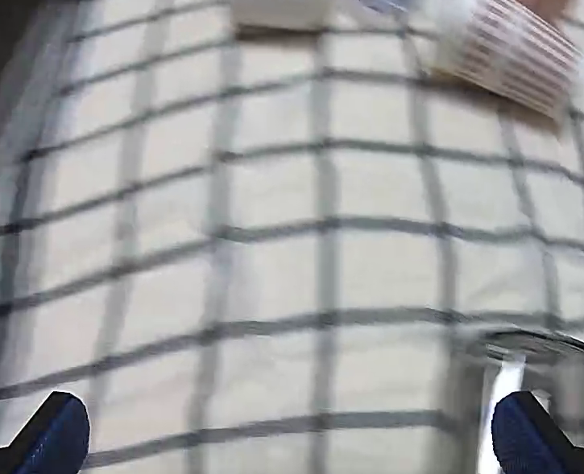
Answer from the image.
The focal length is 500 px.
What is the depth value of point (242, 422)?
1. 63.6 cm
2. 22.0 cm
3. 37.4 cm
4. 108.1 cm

2

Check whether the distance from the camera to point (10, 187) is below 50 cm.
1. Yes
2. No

1

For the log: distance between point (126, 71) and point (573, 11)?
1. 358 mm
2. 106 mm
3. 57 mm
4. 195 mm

1

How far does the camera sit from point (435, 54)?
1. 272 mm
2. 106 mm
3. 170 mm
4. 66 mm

1

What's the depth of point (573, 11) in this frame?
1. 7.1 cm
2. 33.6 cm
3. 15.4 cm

2

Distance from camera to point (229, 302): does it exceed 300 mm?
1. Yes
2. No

2

